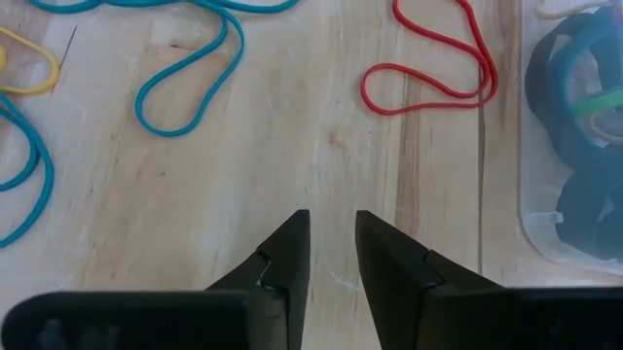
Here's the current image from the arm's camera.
The range from the camera to pixel (46,212) is 13.2 cm.
The camera is separated from pixel (349,131) by 15.8 cm.
The camera depth at pixel (459,328) is 5.1 cm.
The picture puts pixel (103,33) at a depth of 15.2 cm.
The z-distance from the camera to pixel (118,286) is 13.0 cm.
The straight-line distance between pixel (118,286) and pixel (459,328) is 13.2 cm.
The z-distance from the camera to pixel (153,151) is 14.4 cm.
